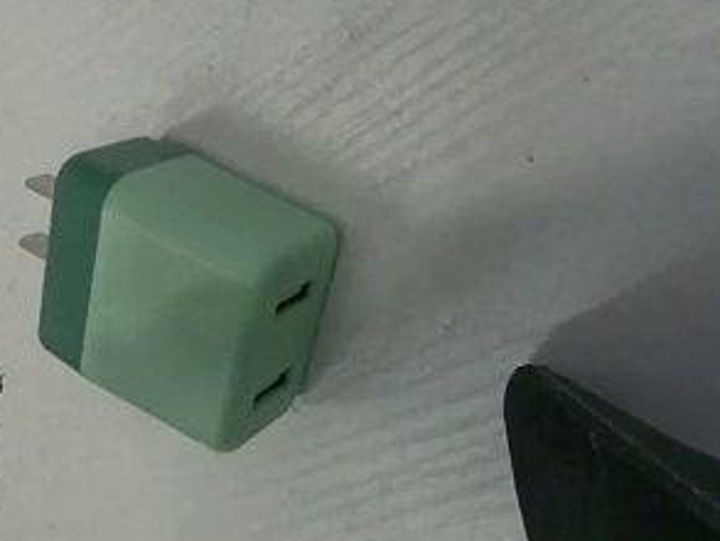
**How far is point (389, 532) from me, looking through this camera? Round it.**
Approximately 7 in

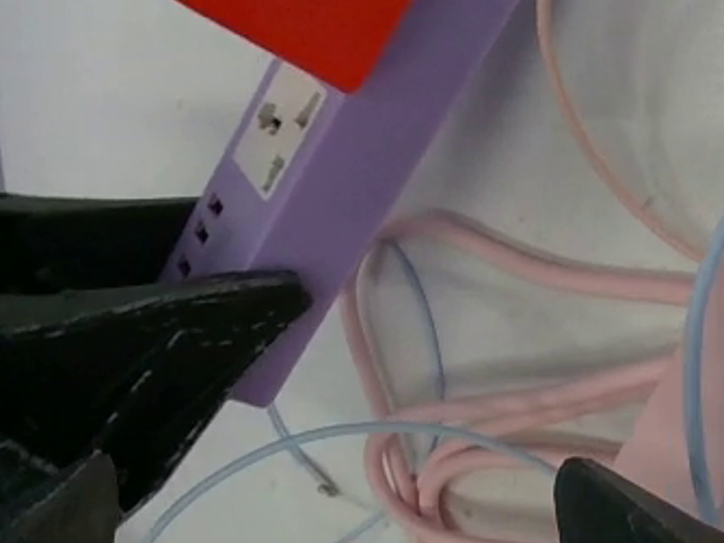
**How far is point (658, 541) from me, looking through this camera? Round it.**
Approximately 4 in

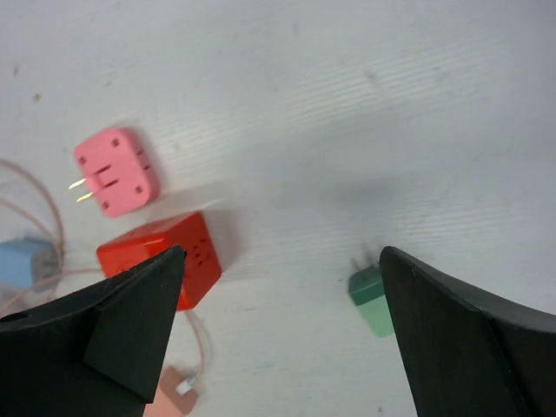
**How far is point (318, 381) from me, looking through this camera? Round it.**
Approximately 12 in

